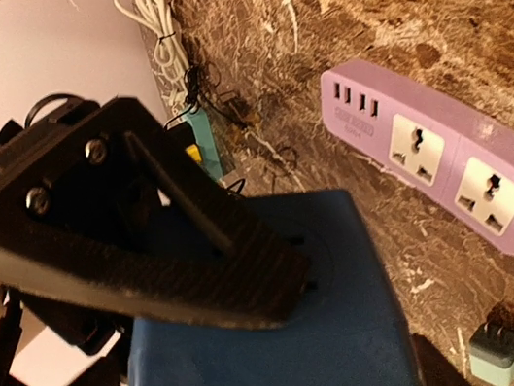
Trimming the image upward from its lower edge, which of the purple power strip or the teal plug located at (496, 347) is the first to be trimmed off?
1) the teal plug
2) the purple power strip
1
Splitting the image down the middle, would the left piece hold less or more of the purple power strip than the right piece?
1) more
2) less
2
Which direction of camera yaw, left or right, would bring the purple power strip closer to the middle of the image?
1) left
2) right
2
To push the teal plug toward the gripper, which side of it should your hand go on, left or right, as seen from the camera?
1) left
2) right
2
If y counts upward from the bottom of the image, does min(y of the purple power strip, y of the teal plug) equal the y of the purple power strip?
1) yes
2) no
2
Which way, right or left, would I slide the gripper in a photo edit to move it away from the teal plug?
1) right
2) left
2
